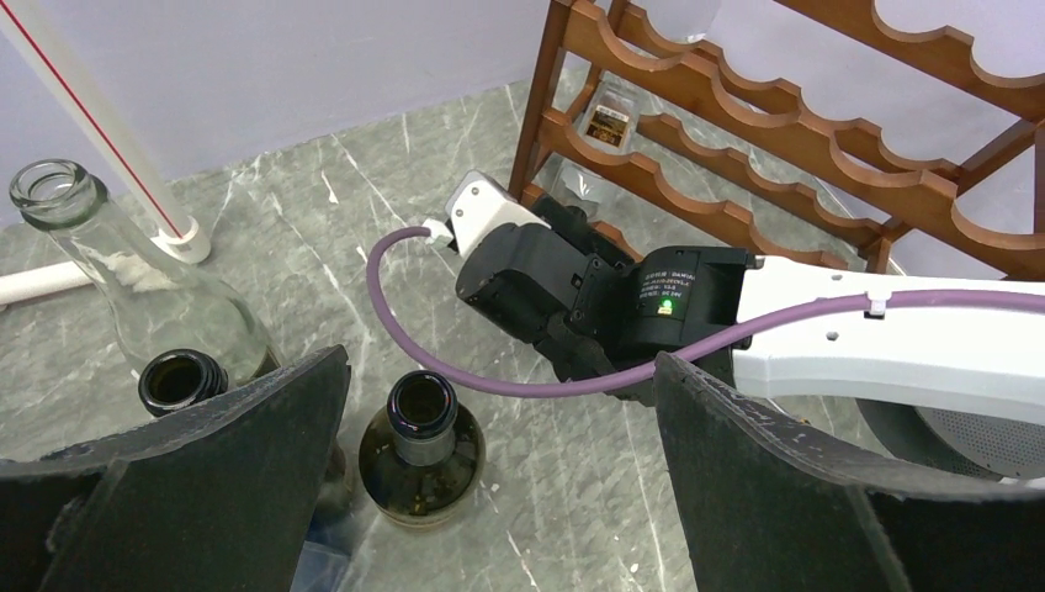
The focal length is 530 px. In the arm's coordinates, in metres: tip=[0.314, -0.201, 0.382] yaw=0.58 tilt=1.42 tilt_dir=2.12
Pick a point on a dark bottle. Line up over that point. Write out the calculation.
Dark bottle: pixel (423, 449)
Where the gripper would land: (455, 487)
Error right in the picture: about -0.020 m
Error up in the picture: about 0.001 m
Picture right, in the arm's axes = (cos(yaw), sin(yaw)) = (cos(0.58), sin(0.58)) = (0.836, 0.548)
Picture up, in the arm's axes = (-sin(yaw), cos(yaw)) = (-0.548, 0.836)
Move = error right * picture right + error up * picture up = -0.020 * (0.836, 0.548) + 0.001 * (-0.548, 0.836) = (-0.017, -0.010) m
Target = tip + move = (0.314, -0.201) + (-0.017, -0.010) = (0.297, -0.211) m
Length of the move = sqrt((-0.017)^2 + (-0.010)^2) = 0.01972 m
Lined up to begin with (within 0.02 m)? 0.01972 < 0.02, so yes
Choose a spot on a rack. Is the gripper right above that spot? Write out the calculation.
Rack: pixel (912, 188)
Where the gripper would land: (455, 487)
Error right in the picture: about 0.308 m
Error up in the picture: about 0.204 m
Picture right, in the arm's axes = (cos(yaw), sin(yaw)) = (cos(0.58), sin(0.58)) = (0.836, 0.548)
Picture up, in the arm's axes = (-sin(yaw), cos(yaw)) = (-0.548, 0.836)
Move = error right * picture right + error up * picture up = 0.308 * (0.836, 0.548) + 0.204 * (-0.548, 0.836) = (0.146, 0.339) m
Target = tip + move = (0.314, -0.201) + (0.146, 0.339) = (0.460, 0.138) m
Length of the move = sqrt(0.146^2 + 0.339^2) = 0.369 m
Lined up (within 0.02 m)? 0.369 >= 0.02, so no
